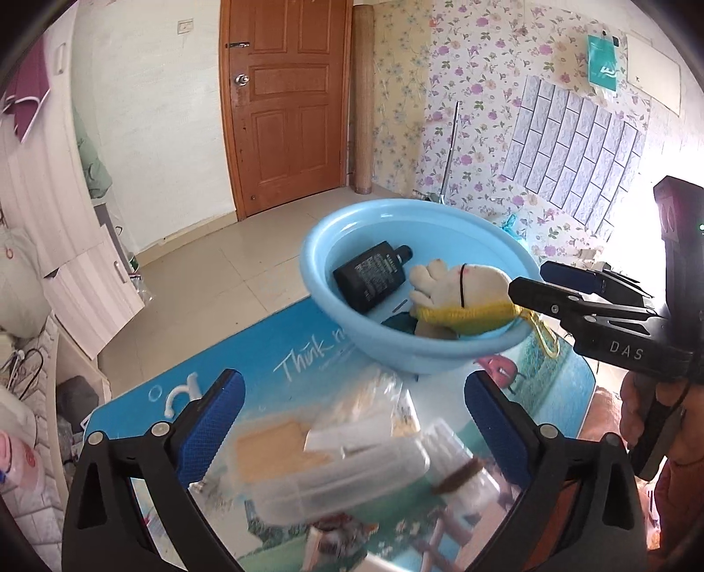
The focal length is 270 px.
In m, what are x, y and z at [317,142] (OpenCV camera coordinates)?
(-0.249, -1.041, 1.628)

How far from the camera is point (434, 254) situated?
0.365 metres

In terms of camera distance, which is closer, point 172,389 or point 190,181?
point 172,389

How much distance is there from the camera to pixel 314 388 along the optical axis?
25.0 centimetres

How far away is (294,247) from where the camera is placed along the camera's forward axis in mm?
1388

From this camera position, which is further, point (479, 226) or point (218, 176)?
point (218, 176)

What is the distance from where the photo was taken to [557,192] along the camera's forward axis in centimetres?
96.8

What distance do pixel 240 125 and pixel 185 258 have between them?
2.701ft

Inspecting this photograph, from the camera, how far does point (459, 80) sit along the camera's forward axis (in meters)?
1.027

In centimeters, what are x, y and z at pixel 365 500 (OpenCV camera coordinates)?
(0.7, 12.9, 13.3)

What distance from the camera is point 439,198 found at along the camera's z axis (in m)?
1.356

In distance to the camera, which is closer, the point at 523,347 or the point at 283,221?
the point at 523,347

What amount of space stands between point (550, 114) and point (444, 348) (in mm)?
1365

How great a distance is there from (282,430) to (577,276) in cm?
28.2

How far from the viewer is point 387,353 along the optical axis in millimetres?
226

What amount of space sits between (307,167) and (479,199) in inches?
45.03

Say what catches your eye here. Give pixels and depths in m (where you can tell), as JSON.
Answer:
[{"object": "white hook", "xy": [193, 386], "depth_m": 0.225}, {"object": "clear plastic box", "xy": [342, 480]}]

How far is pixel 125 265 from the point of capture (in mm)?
914
